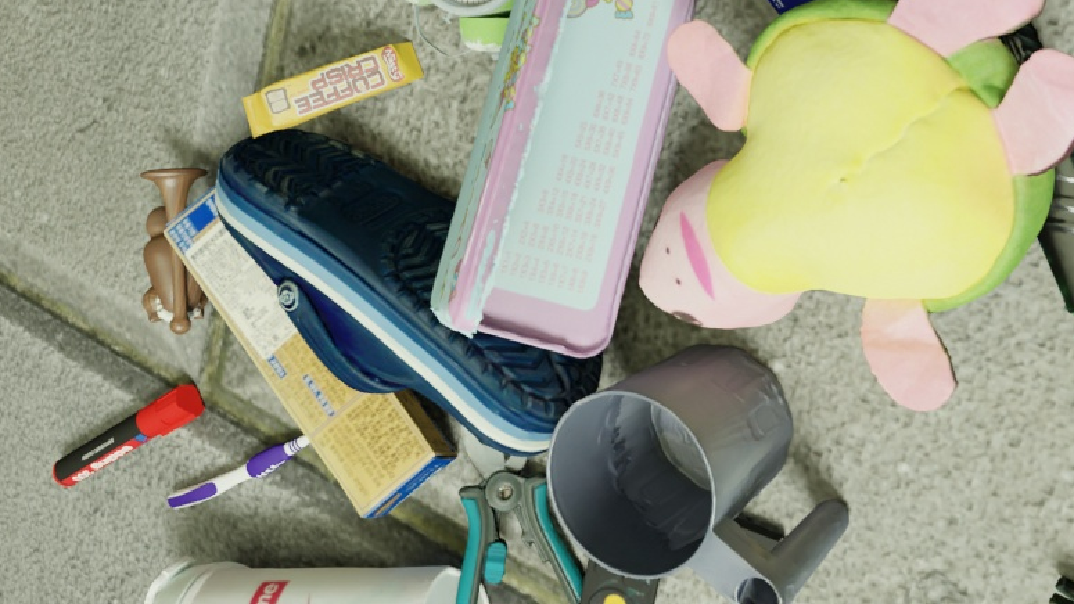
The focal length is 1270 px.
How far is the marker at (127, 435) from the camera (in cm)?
85.0
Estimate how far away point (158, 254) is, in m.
0.777
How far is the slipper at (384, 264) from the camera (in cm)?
67.9
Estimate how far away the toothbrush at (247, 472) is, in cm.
79.2
